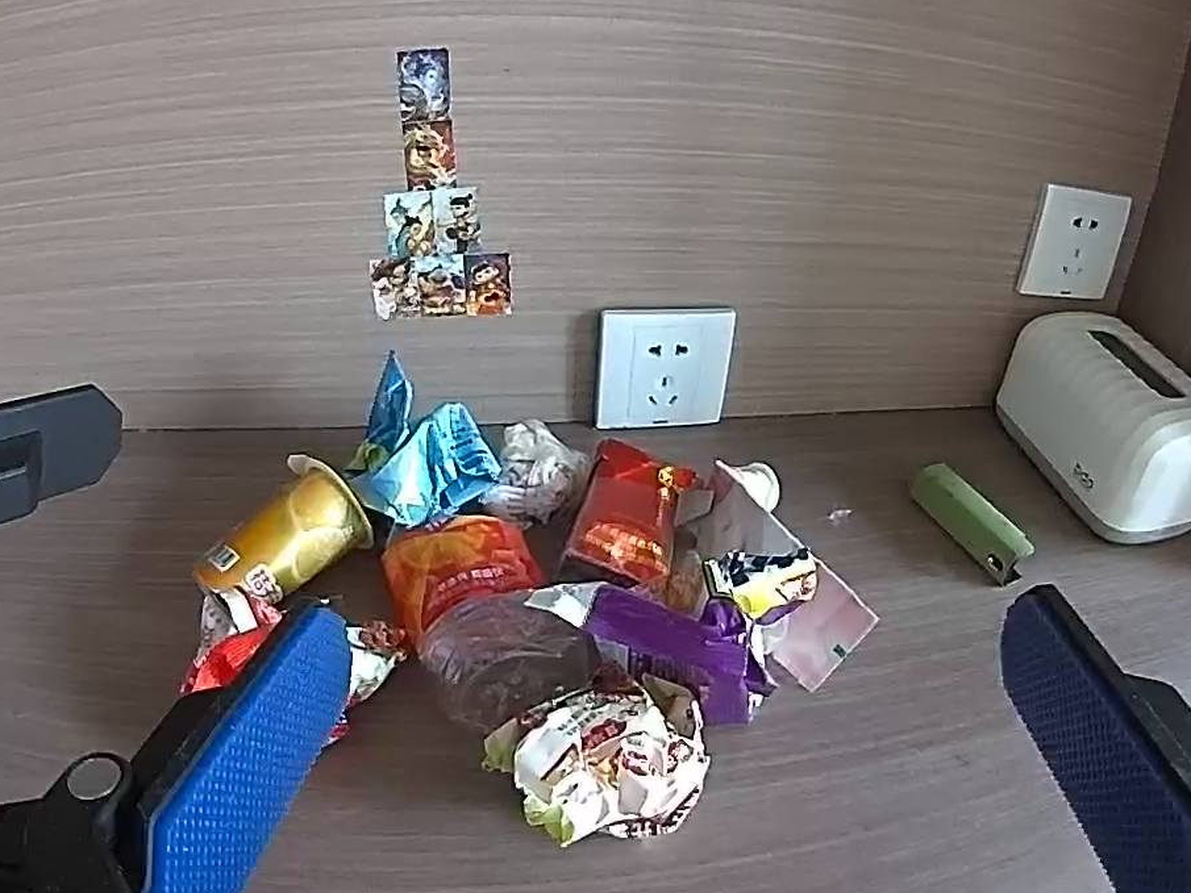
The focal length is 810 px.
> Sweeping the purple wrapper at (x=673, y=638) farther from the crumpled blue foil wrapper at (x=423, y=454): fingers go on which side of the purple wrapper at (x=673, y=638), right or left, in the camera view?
Left
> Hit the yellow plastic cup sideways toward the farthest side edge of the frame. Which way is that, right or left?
Right
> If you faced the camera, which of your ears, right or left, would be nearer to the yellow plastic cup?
Right
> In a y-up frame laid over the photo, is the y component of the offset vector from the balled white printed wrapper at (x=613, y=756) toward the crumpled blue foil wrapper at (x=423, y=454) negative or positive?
Positive
